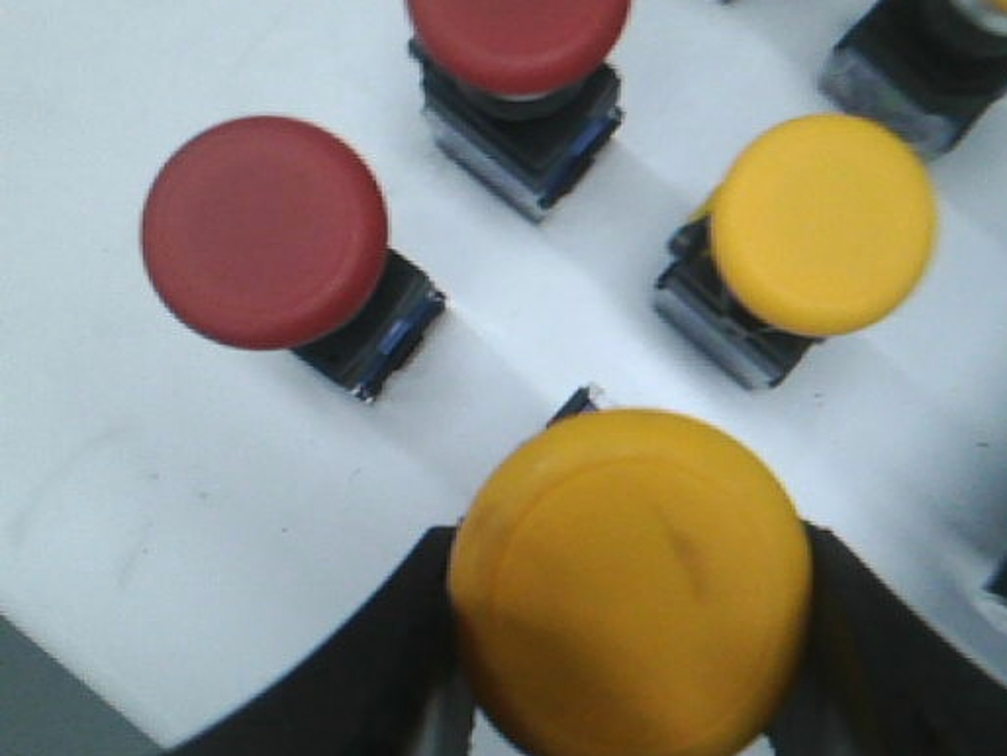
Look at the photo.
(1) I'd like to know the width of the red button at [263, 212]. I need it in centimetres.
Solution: About 4 cm, judging by the image.
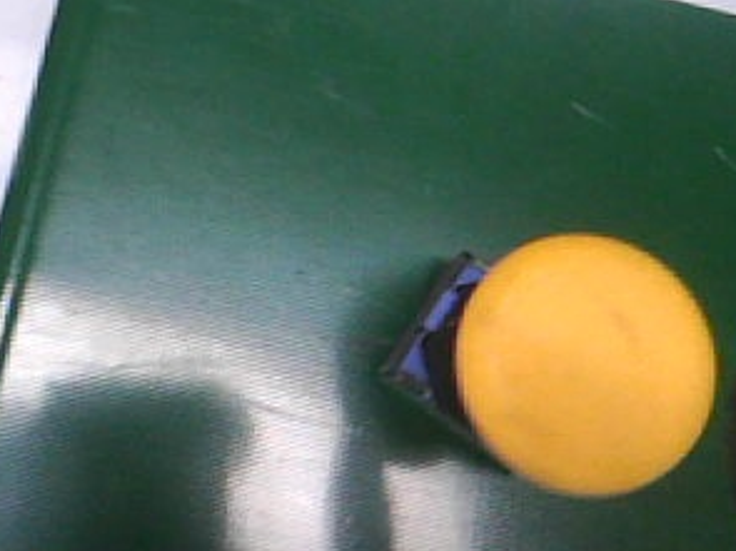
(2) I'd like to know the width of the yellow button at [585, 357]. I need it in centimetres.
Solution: About 4 cm, judging by the image.
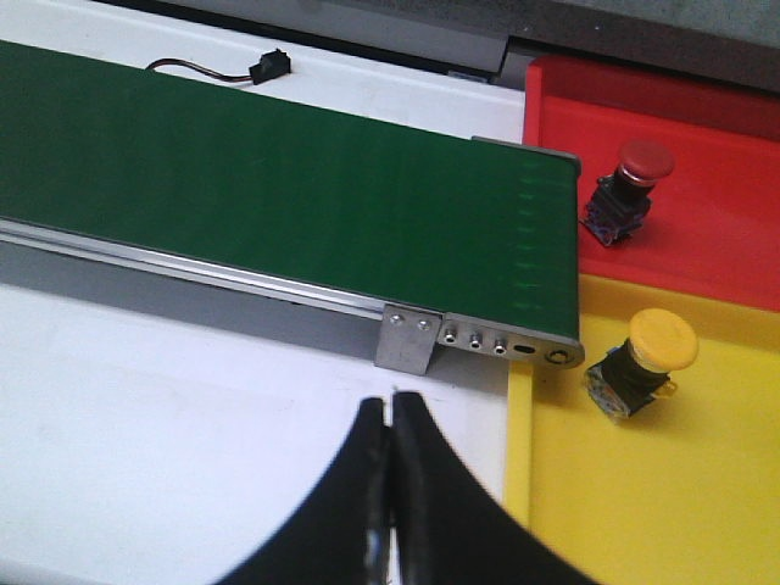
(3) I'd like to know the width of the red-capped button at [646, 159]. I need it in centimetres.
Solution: About 4 cm, judging by the image.
